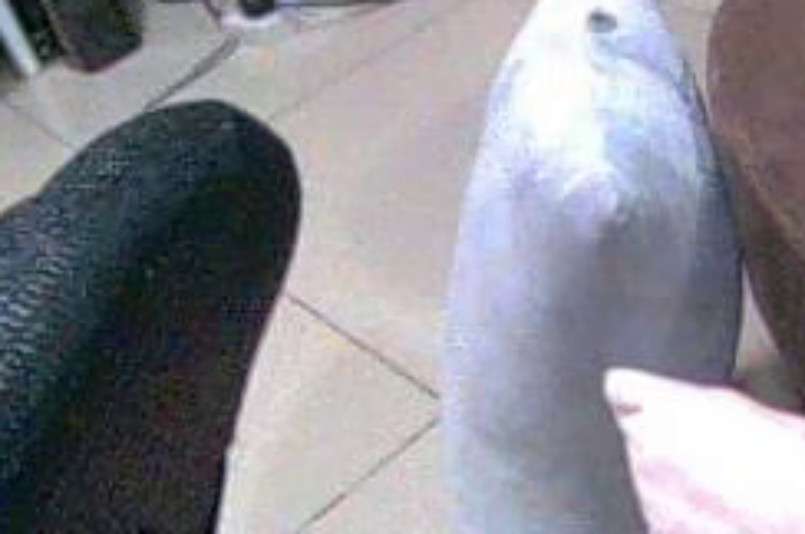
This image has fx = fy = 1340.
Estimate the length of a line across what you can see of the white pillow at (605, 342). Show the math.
True size ~ 15.8 cm
Endpoints: (446, 320), (730, 360)
Size in the image = sqrt((730 - 446)**2 + (360 - 320)**2) = 287 px
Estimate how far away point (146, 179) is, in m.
0.08
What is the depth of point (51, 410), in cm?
6.5
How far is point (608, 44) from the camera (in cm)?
71.1
